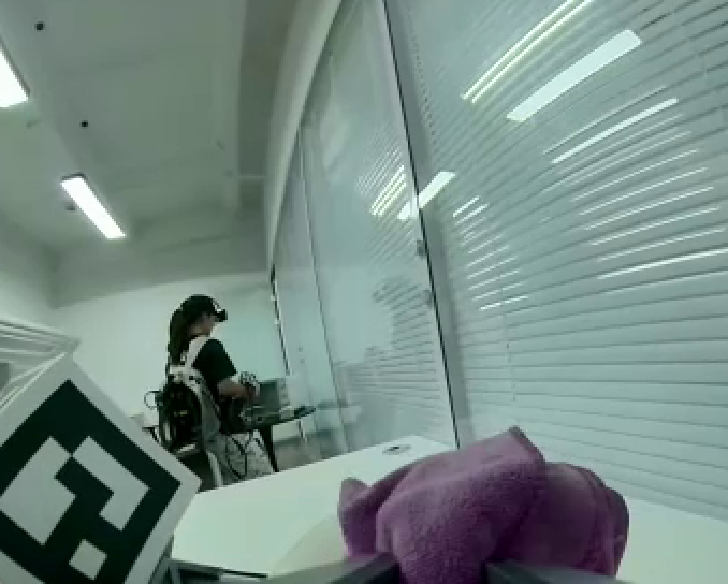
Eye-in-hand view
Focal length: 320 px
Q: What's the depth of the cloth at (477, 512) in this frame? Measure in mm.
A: ~77 millimetres.
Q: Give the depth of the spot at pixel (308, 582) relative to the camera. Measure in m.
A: ~0.062 metres.
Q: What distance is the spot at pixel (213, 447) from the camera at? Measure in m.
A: ~1.519 metres.
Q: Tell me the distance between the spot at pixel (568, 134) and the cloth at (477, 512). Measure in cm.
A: ~47.3 centimetres.
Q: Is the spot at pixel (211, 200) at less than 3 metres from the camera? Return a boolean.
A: False
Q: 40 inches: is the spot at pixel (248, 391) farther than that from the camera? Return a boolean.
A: True
